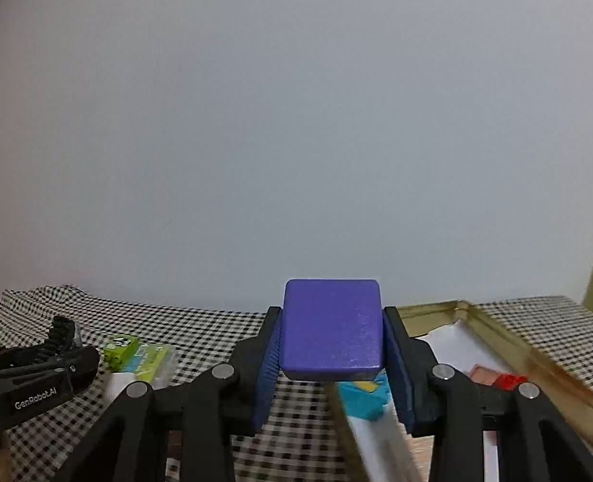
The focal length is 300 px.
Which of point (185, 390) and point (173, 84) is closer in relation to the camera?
point (185, 390)

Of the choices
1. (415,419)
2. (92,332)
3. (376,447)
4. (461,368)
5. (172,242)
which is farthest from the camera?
(172,242)

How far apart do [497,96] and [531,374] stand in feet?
1.288

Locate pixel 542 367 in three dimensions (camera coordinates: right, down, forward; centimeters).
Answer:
(20.5, 11.2, 17.0)

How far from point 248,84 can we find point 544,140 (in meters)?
0.481

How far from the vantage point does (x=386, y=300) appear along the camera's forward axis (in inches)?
16.70

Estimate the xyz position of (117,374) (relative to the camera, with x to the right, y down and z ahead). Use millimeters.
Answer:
(-178, 128, 229)

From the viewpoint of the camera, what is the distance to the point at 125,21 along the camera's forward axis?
35.6 cm

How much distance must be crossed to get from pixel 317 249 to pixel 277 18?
35.0cm

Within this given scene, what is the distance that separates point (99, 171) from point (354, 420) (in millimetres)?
520

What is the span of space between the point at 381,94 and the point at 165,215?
14.31 inches

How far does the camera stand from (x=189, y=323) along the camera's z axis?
357 millimetres

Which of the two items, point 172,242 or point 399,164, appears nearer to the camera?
point 399,164

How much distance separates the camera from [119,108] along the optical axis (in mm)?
397

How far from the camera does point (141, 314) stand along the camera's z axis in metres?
0.372

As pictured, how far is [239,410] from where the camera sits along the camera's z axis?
0.225 feet

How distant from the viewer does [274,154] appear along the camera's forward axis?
39.4 cm

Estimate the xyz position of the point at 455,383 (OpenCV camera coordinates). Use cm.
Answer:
(4.2, 3.9, 6.5)

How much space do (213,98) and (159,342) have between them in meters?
0.330

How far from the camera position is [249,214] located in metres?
0.416

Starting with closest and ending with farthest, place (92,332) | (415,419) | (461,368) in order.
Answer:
(415,419) → (461,368) → (92,332)

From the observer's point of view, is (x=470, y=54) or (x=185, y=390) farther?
(x=470, y=54)

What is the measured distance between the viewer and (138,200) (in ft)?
1.408
